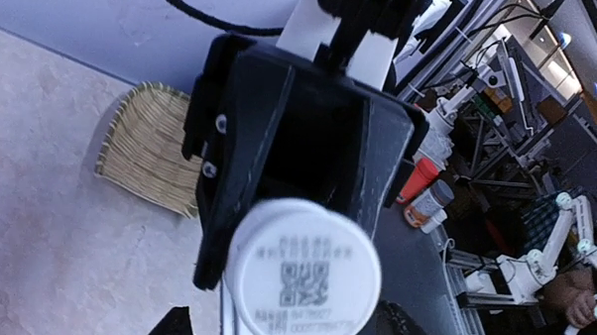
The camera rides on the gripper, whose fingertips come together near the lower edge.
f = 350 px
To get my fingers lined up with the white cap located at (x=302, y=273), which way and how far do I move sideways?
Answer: For the white cap located at (x=302, y=273): 0.002 meters right.
